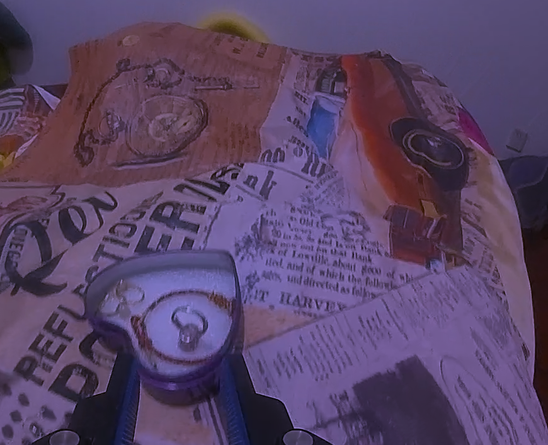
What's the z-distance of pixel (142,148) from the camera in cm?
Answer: 54.2 centimetres
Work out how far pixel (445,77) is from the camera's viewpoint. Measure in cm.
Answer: 131.9 centimetres
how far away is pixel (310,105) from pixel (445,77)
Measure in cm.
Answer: 100.1 centimetres
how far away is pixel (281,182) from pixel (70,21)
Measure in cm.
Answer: 143.9 centimetres
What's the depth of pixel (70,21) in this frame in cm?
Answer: 130.8 centimetres
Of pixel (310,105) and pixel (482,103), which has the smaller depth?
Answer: Pixel (310,105)
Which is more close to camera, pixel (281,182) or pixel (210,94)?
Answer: Pixel (281,182)
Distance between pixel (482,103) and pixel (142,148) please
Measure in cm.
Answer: 137.2 centimetres
